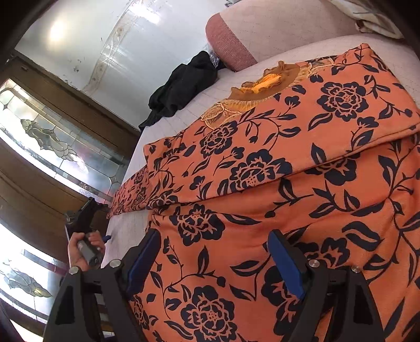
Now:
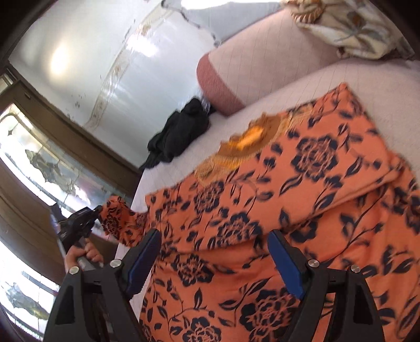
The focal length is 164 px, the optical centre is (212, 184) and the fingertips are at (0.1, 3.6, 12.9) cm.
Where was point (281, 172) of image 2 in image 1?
[307, 110]
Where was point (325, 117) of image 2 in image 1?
[349, 67]
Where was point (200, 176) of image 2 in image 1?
[208, 120]
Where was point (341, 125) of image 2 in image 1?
[366, 76]
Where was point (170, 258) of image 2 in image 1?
[169, 210]
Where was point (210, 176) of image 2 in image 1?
[220, 119]
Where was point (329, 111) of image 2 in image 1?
[353, 63]
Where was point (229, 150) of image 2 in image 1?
[242, 94]
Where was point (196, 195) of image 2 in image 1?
[203, 138]
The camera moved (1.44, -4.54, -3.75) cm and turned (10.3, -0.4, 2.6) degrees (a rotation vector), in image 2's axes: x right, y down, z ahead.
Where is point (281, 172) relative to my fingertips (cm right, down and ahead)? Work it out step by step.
Match in image 1: (307, 110)
Lens distortion: too large to triangulate
Depth by eye ≈ 19.4 cm
Right of the camera ≈ 8.8 cm
Down from the camera ≈ -1.5 cm
Offset = (right, down, depth) - fingertips = (8.8, -1.5, 19.4) - (0.1, 3.6, 12.9) = (8.7, -5.1, 6.5) cm
Between the fingers? no
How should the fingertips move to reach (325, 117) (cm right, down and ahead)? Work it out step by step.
Match in image 1: (349, 67)
Lens distortion: too large to triangulate
Depth by eye ≈ 18.3 cm
Right of the camera ≈ 16.8 cm
Down from the camera ≈ -9.8 cm
Offset = (right, down, depth) - fingertips = (16.8, -9.8, 18.3) - (0.1, 3.6, 12.9) = (16.7, -13.4, 5.4) cm
Between the fingers? no
